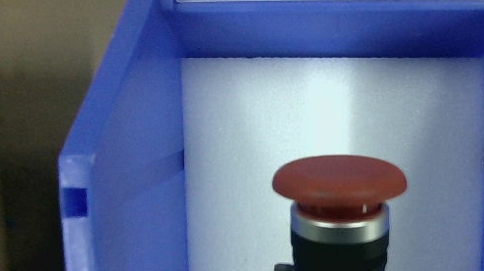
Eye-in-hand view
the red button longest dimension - 4.0 cm
